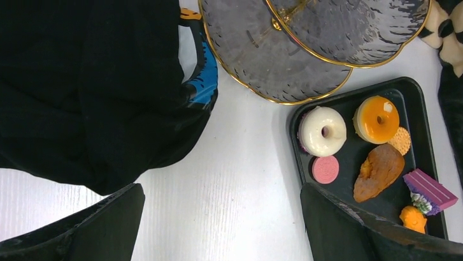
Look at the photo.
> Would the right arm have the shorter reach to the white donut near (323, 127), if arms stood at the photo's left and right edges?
yes
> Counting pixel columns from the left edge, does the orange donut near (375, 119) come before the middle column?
no
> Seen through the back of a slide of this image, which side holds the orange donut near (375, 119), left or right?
left
